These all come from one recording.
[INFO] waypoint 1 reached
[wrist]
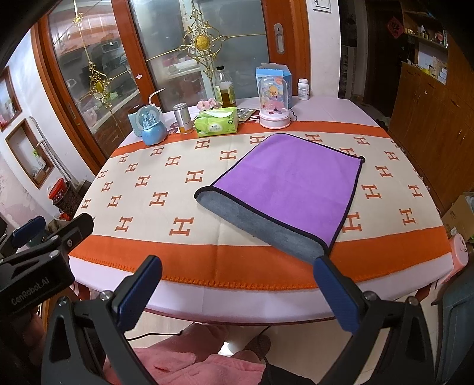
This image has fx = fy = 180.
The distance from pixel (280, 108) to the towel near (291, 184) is 29.6 cm.
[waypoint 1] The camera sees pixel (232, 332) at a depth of 83.2 cm.
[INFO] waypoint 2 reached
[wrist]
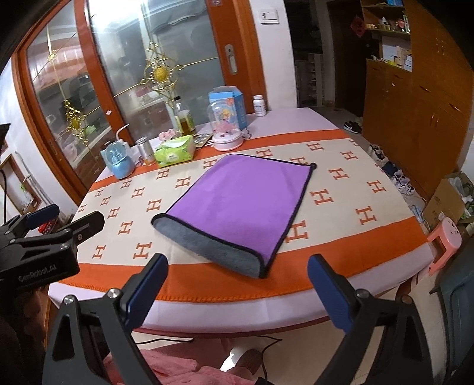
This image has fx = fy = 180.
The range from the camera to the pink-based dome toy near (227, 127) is 57.6 cm.
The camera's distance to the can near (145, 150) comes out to 61.9 cm.
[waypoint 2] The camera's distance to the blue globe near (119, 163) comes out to 60.2 cm.
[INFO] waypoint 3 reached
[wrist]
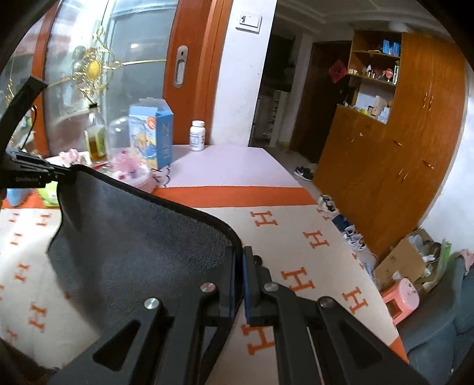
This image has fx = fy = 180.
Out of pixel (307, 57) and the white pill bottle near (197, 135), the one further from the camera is pixel (307, 57).
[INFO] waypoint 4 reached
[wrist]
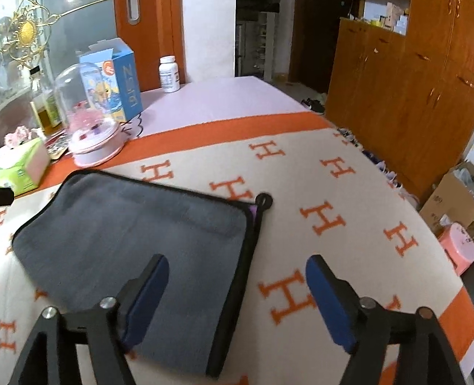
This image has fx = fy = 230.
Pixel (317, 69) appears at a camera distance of 245.1 cm.
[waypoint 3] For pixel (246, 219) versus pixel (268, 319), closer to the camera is pixel (268, 319).
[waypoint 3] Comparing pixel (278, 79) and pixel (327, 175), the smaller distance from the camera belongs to pixel (327, 175).
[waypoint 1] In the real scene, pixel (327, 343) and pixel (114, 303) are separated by 109.6 cm, point to point.
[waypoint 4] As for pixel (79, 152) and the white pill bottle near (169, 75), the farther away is the white pill bottle near (169, 75).
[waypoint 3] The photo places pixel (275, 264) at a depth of 28.4 cm.
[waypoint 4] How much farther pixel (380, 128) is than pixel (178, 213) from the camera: 123.5 cm.
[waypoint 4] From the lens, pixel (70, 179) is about 27.0 cm away.
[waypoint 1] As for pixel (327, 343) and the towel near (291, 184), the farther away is pixel (327, 343).
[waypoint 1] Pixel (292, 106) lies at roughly 66.3 cm from the camera.
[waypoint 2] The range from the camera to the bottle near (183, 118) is 71.1 cm.
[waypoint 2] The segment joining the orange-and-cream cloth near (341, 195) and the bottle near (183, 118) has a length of 68.3 cm.
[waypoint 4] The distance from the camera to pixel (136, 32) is 47.2 cm.
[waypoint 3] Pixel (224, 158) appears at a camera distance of 58.5 cm.
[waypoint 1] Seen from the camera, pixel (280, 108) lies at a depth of 51.9 cm.
